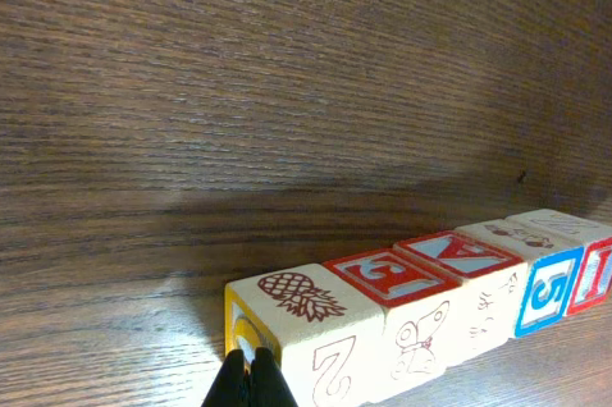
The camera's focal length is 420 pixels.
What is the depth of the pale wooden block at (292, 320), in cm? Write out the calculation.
Actual span ≈ 4.3 cm
Edge pixels: (245, 279), (370, 386)
Apparent span = sqrt((370 - 245)^2 + (386 - 279)^2) = 165 px
Depth = focal length * actual span / apparent span = 420 * 4.3 / 165 = 10.9 cm
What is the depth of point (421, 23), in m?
0.12
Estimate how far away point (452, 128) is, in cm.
13.7
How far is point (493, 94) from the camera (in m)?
0.14
